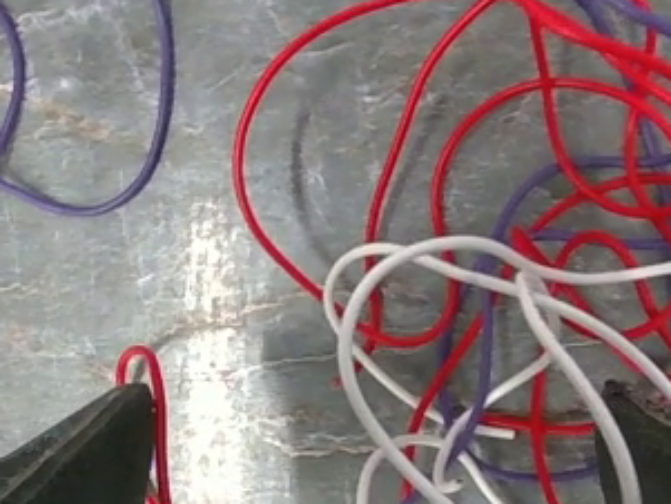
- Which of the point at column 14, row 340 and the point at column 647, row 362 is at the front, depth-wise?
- the point at column 647, row 362
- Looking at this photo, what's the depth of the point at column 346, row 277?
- 17.8 centimetres
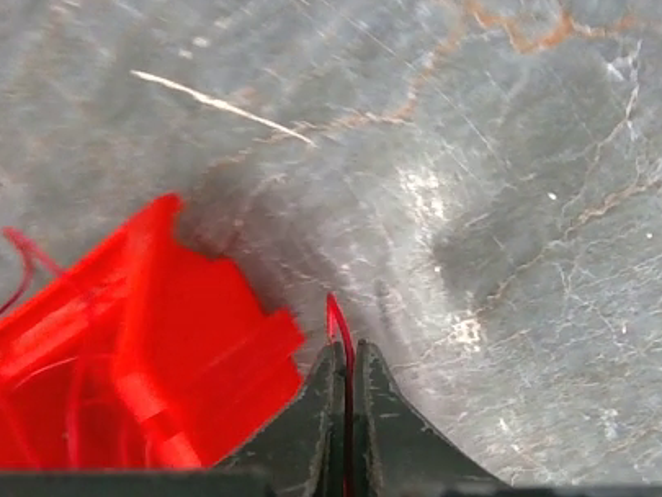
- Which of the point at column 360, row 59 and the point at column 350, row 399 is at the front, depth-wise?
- the point at column 350, row 399
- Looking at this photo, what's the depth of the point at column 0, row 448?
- 22.2 centimetres
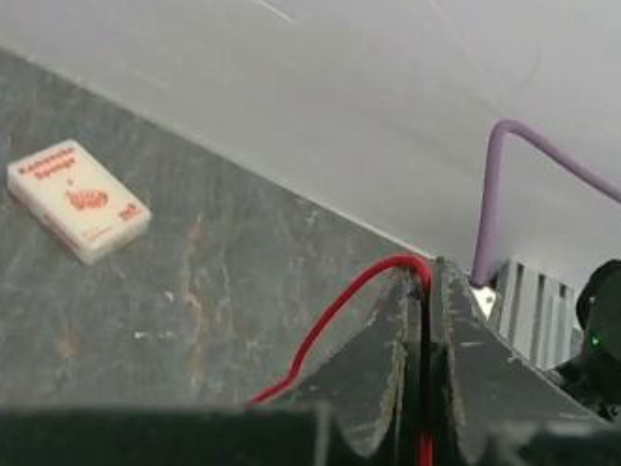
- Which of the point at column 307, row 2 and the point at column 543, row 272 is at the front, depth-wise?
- the point at column 307, row 2
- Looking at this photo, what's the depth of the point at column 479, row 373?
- 8.6 centimetres
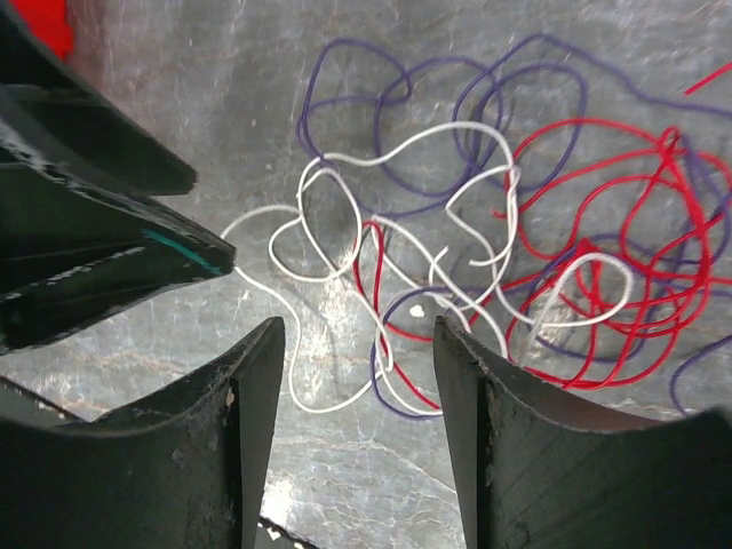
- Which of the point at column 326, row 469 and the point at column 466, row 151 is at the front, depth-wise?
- the point at column 466, row 151
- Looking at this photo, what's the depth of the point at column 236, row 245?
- 25.4 centimetres
